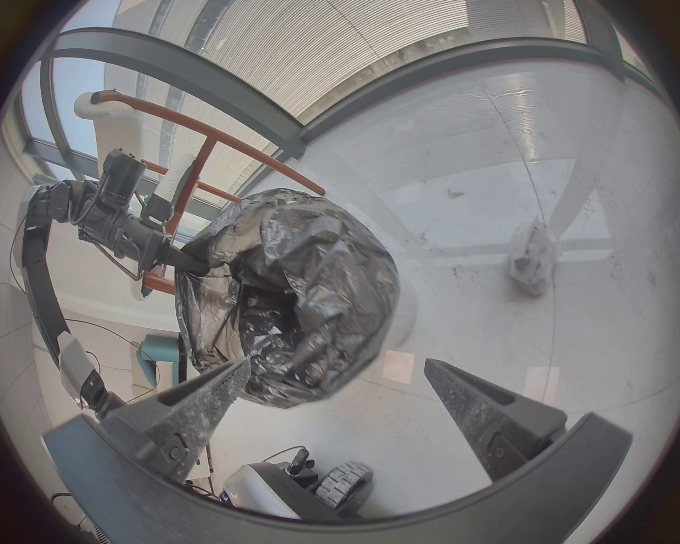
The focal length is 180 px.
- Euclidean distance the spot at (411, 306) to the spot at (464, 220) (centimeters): 19.4
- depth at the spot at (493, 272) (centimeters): 25.2
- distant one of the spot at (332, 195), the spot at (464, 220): spot at (332, 195)
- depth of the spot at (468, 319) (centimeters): 26.5
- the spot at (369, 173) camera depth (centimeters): 47.1
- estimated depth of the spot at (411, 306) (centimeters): 33.9
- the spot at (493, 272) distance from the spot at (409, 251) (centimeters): 16.2
